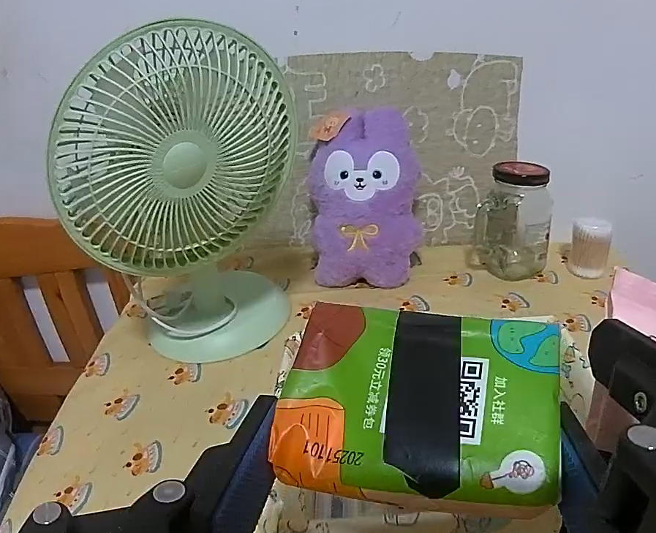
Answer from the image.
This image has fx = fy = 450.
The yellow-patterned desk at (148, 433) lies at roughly 0.356 m from the camera.
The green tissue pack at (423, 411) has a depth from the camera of 0.098 m.
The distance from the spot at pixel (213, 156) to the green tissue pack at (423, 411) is 0.285 m.
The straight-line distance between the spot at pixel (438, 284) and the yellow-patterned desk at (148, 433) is 0.370 m.
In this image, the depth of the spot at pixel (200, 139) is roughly 0.319 m.
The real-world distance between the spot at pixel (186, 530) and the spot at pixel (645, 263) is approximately 0.803 m.
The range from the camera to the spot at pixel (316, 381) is 0.110 m.
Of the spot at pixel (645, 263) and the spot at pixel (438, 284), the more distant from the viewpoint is the spot at pixel (645, 263).
